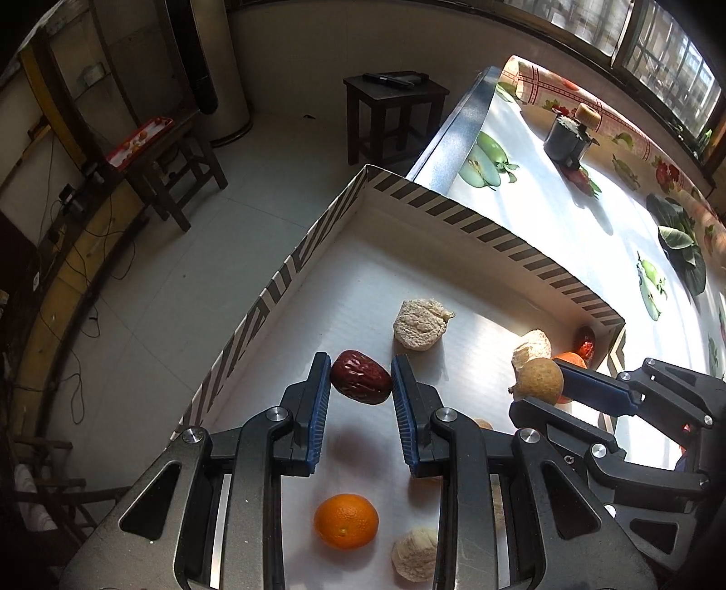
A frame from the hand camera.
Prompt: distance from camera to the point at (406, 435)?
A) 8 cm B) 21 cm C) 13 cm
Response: A

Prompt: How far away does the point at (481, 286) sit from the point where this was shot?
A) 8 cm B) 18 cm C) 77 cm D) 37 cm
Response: B

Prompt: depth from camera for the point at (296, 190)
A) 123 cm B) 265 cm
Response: A

